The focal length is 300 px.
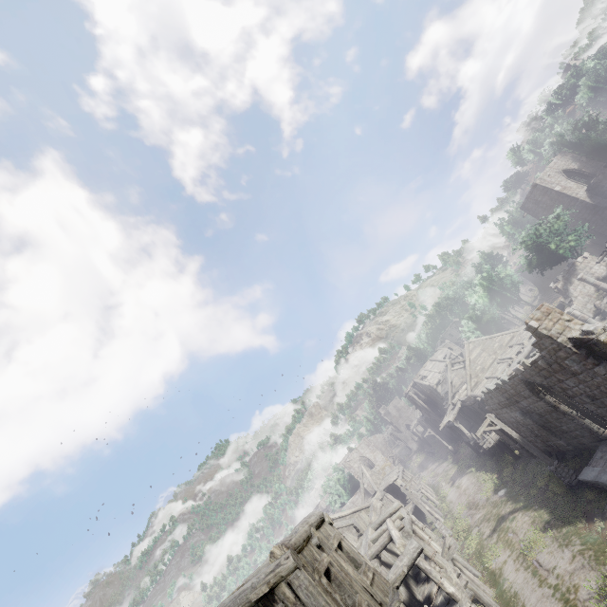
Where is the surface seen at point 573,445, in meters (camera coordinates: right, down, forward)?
(15.17, 7.97, 17.06)

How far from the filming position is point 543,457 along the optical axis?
53.1 ft

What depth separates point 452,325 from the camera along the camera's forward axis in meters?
71.1

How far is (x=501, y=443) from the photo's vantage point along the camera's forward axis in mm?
24609

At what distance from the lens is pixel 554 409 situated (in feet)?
52.2

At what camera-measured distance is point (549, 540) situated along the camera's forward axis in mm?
14094

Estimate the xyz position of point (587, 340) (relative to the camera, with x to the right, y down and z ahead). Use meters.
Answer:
(10.34, 1.36, 11.05)

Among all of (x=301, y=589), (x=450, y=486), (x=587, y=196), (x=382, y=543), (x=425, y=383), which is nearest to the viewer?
(x=301, y=589)

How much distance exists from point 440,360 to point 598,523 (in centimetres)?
3752

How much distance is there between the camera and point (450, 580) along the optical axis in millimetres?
13125

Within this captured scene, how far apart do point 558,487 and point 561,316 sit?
11091 millimetres

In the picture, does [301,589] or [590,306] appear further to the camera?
[590,306]

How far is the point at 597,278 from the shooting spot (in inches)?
1047

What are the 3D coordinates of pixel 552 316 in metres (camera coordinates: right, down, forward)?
(9.97, 0.51, 12.16)

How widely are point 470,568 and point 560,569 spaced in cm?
661

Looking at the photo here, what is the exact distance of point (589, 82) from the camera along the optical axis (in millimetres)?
78312

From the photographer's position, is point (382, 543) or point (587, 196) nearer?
point (382, 543)

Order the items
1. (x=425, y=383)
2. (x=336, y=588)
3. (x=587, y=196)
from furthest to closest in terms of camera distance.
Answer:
1. (x=425, y=383)
2. (x=587, y=196)
3. (x=336, y=588)

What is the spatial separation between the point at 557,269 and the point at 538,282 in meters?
3.85

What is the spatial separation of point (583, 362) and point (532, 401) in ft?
21.7

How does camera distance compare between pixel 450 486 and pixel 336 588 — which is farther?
pixel 450 486

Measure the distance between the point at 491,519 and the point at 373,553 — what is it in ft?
35.5

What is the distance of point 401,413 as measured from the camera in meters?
77.7
